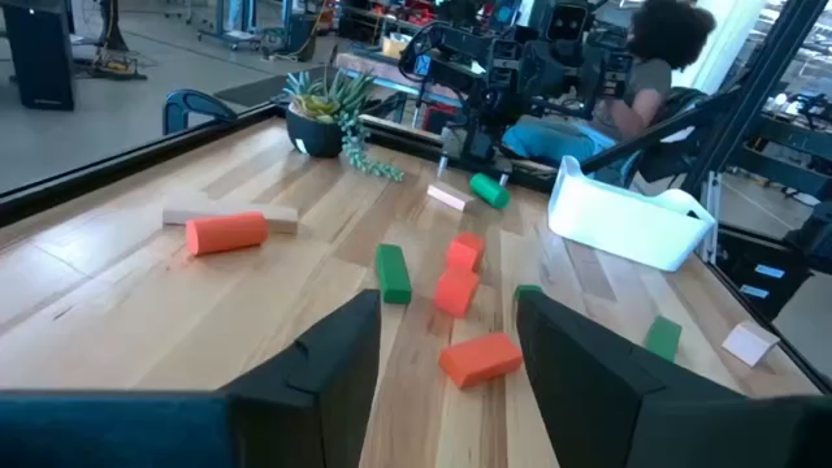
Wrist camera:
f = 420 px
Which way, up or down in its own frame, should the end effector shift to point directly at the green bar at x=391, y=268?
You'd move down.
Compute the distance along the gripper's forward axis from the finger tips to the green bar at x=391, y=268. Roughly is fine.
Estimated 10 in.
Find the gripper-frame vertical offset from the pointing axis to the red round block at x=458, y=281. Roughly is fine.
Go 4 in down.
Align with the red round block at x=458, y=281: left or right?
Right.
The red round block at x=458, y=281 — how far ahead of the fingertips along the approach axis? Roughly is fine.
9 in ahead.
